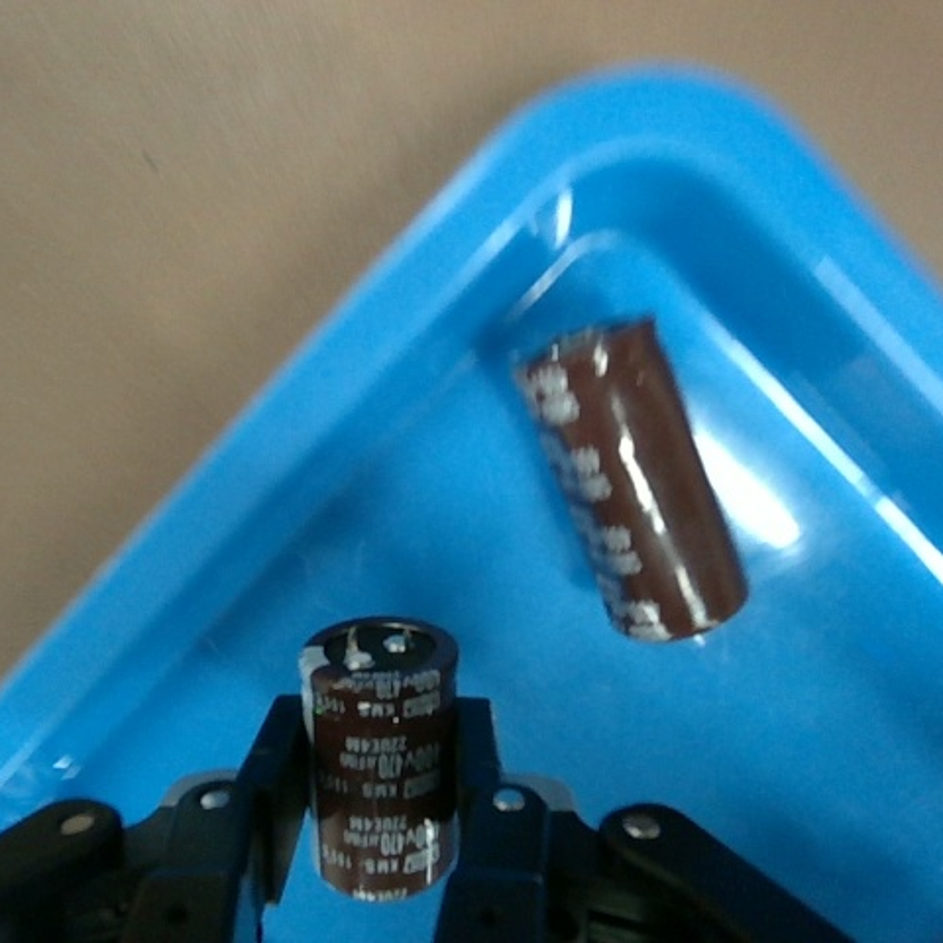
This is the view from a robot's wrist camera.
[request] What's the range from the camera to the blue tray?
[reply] 0.147 m
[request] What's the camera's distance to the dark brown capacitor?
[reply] 0.136 m
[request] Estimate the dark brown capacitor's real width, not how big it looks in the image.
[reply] 0.027 m
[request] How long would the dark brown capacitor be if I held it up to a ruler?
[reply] 0.052 m
